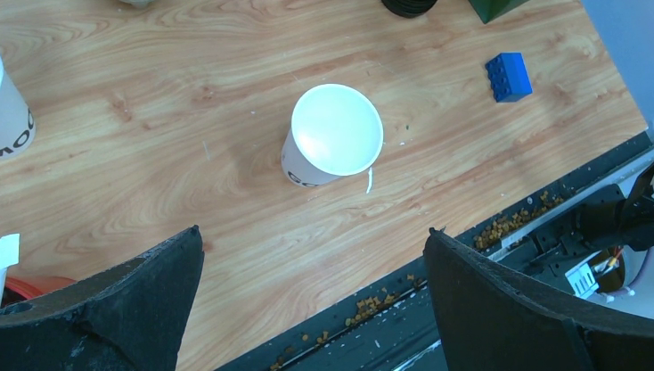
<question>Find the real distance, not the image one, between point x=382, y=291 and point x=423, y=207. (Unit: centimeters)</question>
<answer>11.9 cm</answer>
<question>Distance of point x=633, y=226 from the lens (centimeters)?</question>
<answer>47.1 cm</answer>
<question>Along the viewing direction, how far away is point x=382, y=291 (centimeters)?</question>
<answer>45.5 cm</answer>
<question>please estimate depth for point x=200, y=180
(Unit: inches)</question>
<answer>16.1 in</answer>
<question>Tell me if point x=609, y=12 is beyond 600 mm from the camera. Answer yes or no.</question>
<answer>yes</answer>
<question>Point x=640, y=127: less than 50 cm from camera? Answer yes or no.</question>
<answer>no</answer>
